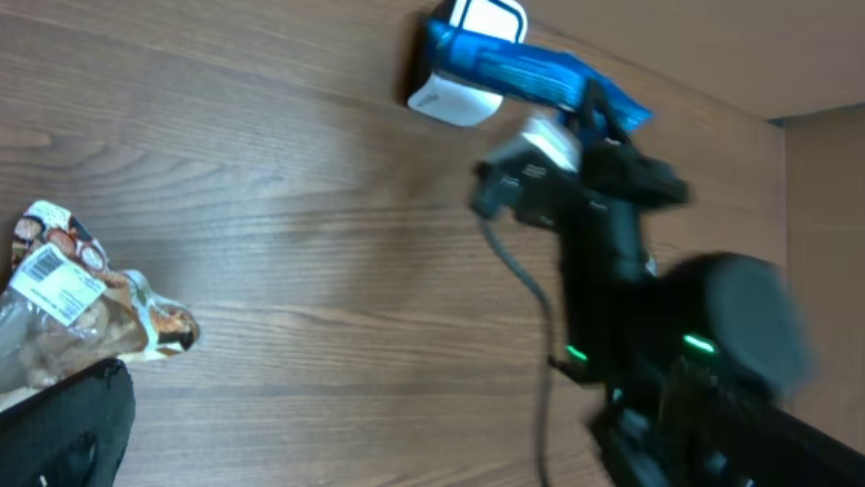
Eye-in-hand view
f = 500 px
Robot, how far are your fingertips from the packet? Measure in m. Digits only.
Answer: 0.313
